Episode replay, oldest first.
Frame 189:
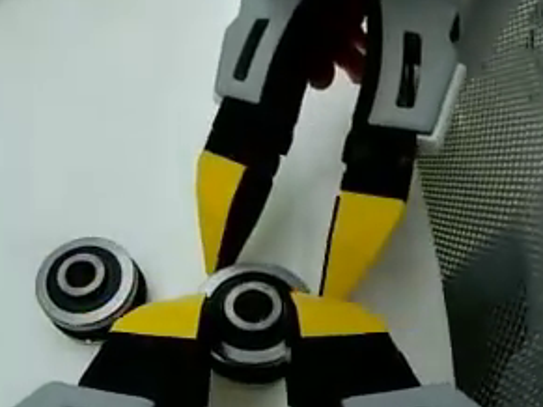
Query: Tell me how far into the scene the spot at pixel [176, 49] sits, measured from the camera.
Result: Seen from the camera, the spot at pixel [176, 49] lies at a depth of 0.310 m.
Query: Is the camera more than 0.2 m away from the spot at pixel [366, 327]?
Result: no
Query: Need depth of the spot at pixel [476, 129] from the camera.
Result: The camera's distance to the spot at pixel [476, 129] comes out to 0.207 m.
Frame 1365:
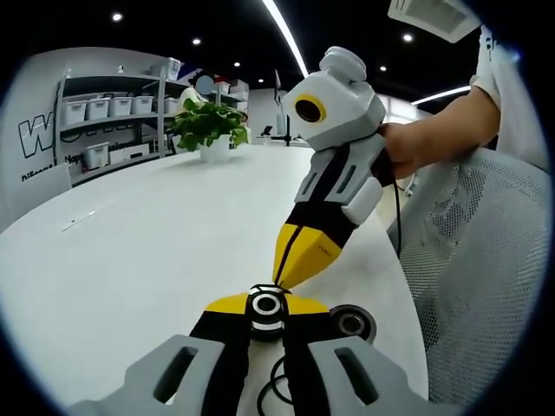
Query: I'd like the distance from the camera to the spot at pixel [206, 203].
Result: Relative to the camera, the spot at pixel [206, 203] sits at a depth of 0.339 m.
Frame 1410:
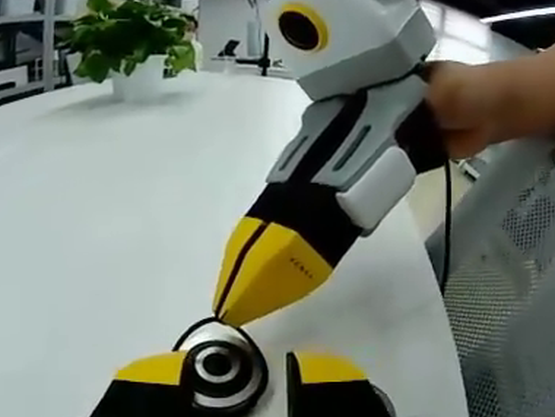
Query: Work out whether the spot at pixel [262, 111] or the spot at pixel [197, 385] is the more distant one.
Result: Ranking the spot at pixel [262, 111] and the spot at pixel [197, 385] by depth, the farther comes out as the spot at pixel [262, 111].
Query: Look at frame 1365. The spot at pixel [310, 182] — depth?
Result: The camera depth at the spot at pixel [310, 182] is 0.162 m.
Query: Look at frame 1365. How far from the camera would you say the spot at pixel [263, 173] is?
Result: Judging by eye, the spot at pixel [263, 173] is 0.583 m from the camera.
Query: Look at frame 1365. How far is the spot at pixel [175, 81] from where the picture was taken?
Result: The distance between the lens and the spot at pixel [175, 81] is 1.883 m.
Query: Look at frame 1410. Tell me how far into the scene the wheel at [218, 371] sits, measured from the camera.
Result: Judging by eye, the wheel at [218, 371] is 0.121 m from the camera.
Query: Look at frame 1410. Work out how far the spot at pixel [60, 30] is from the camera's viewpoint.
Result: The depth of the spot at pixel [60, 30] is 1.979 m.
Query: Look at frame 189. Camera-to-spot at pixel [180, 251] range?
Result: Along the camera's viewing axis, the spot at pixel [180, 251] is 0.172 m out.
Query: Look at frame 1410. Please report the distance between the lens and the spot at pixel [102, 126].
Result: The spot at pixel [102, 126] lies at roughly 0.488 m from the camera.
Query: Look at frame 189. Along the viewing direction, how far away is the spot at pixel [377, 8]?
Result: In camera coordinates, the spot at pixel [377, 8] has a depth of 0.124 m.
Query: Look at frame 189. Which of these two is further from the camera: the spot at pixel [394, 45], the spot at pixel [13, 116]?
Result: Depth comparison of the spot at pixel [394, 45] and the spot at pixel [13, 116]: the farther is the spot at pixel [13, 116].
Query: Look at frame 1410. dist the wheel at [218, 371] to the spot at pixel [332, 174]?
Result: The segment joining the wheel at [218, 371] and the spot at pixel [332, 174] has a length of 0.097 m.
